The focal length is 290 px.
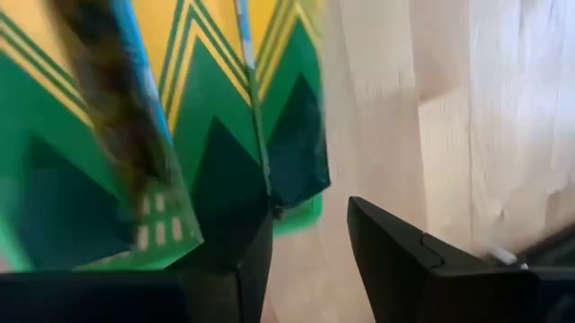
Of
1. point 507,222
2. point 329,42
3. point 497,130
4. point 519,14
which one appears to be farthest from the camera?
point 507,222

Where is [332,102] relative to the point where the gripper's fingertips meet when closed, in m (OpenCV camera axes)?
(0.019, -0.054, 0.073)

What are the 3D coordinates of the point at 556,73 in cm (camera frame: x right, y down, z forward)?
(22.5, -7.2, 24.0)

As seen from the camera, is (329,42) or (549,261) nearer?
(329,42)

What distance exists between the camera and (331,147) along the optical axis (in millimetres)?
191

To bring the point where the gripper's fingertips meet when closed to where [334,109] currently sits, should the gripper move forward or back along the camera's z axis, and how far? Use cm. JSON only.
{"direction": "forward", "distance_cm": 7.5}

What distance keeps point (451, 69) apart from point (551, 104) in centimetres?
12.3

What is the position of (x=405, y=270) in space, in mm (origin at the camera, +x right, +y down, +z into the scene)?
(28, 26, 67)

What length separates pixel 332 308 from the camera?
236mm

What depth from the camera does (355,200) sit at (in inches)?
4.02

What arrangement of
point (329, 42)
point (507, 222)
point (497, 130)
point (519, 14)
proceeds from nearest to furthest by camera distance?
1. point (329, 42)
2. point (519, 14)
3. point (497, 130)
4. point (507, 222)

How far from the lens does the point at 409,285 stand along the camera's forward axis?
6.5cm

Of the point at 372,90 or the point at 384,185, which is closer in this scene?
the point at 372,90

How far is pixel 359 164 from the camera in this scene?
203 millimetres

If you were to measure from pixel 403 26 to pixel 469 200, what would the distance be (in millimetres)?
162

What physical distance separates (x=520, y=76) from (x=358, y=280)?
0.207 m

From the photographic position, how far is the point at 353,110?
0.618 feet

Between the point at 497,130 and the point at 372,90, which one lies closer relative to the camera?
the point at 372,90

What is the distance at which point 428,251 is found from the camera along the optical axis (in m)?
0.066

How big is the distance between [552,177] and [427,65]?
0.203 meters

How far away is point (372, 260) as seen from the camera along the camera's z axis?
0.276 feet

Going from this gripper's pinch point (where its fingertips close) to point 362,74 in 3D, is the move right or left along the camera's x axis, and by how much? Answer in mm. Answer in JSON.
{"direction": "right", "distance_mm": 37}

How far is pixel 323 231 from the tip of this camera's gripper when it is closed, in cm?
10.7

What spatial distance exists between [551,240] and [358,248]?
13.80 inches

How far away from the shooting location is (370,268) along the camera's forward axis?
0.086 m

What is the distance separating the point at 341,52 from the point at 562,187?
0.289 meters

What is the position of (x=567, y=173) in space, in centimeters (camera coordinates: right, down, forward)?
(28.0, 1.4, 28.8)
